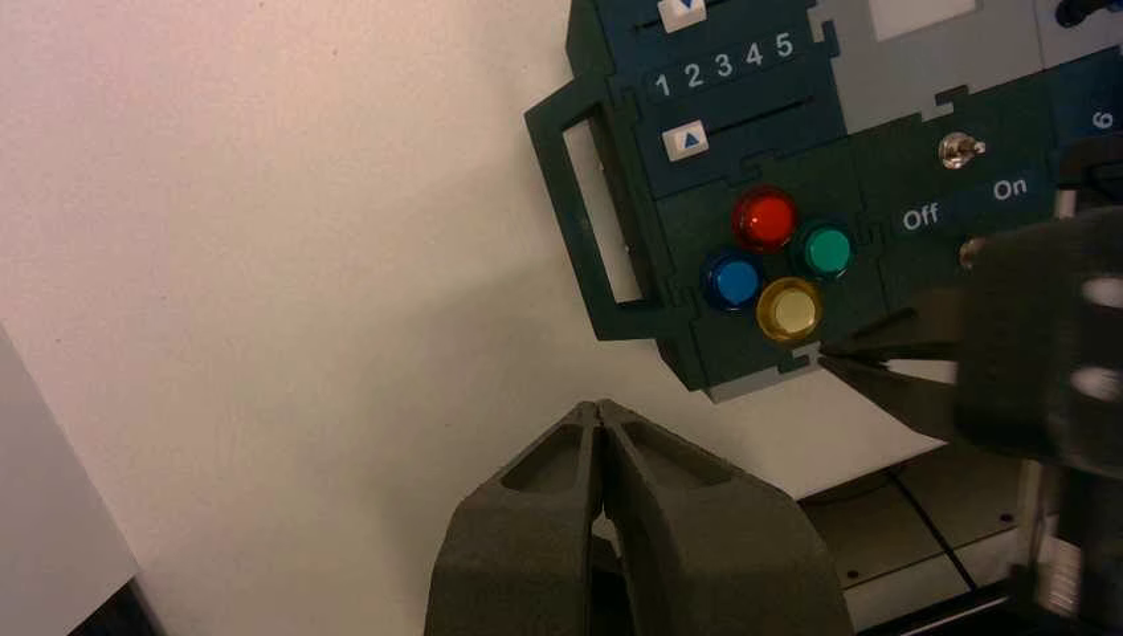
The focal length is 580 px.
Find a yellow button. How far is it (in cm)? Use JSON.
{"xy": [789, 309], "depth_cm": 28.2}
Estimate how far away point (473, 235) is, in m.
0.356
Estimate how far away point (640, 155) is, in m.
0.274
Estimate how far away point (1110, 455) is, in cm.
10.4
